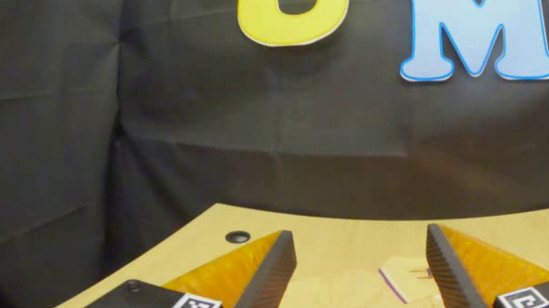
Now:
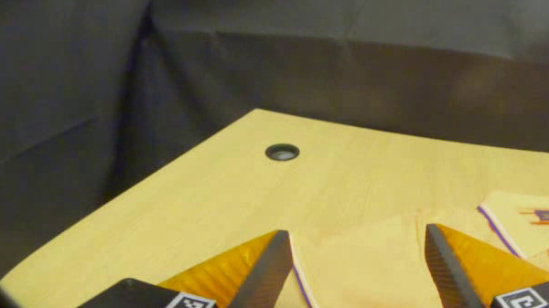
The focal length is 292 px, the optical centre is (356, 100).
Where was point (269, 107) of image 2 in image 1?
[226, 202]
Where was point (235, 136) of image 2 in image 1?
[203, 225]
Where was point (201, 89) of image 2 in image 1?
[171, 185]
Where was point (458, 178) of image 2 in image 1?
[367, 252]
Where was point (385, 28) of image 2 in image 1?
[303, 141]
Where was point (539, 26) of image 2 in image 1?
[427, 124]
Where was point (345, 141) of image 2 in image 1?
[284, 228]
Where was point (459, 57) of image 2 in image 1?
[363, 158]
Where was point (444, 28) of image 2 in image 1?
[348, 137]
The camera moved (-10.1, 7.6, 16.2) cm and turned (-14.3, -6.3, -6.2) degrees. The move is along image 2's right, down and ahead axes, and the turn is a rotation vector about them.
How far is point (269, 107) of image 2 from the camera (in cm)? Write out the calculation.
In image 1: (226, 202)
Lens distortion: too large to triangulate
Estimated depth ≈ 62.2 cm
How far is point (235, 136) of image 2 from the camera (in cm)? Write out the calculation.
In image 1: (203, 225)
Lens distortion: too large to triangulate
Estimated depth ≈ 48.1 cm
